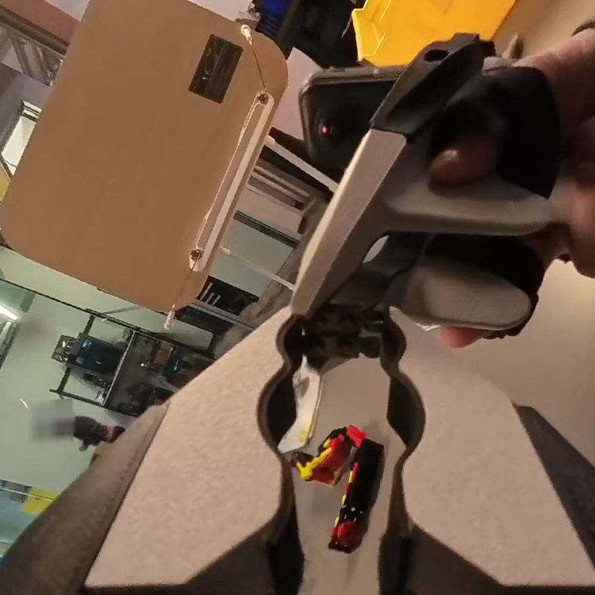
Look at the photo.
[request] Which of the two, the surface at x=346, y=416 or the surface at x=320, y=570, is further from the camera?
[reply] The surface at x=346, y=416 is more distant.
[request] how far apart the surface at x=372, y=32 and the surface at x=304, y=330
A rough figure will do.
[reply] The distance is about 0.57 m.
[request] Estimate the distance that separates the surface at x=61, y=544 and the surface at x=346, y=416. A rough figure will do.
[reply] Straight line: 0.36 m.
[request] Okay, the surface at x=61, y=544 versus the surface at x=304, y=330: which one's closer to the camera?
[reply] That's the surface at x=61, y=544.
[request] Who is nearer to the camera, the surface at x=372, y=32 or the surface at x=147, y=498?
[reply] It looks like the surface at x=147, y=498 is nearer.
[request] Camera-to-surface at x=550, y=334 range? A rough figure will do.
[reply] 0.23 m from the camera.
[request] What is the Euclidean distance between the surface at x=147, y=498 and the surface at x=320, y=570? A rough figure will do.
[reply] About 0.32 m apart.
